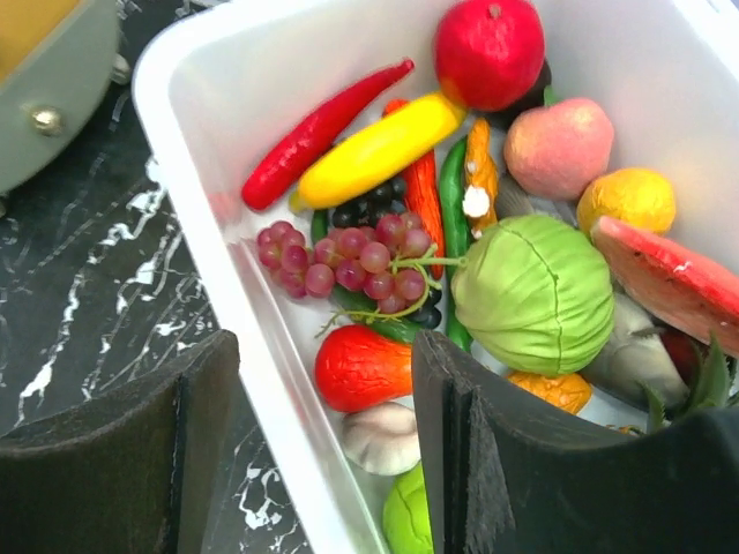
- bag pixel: No bag in view
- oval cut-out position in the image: Not visible
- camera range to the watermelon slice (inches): 10.9
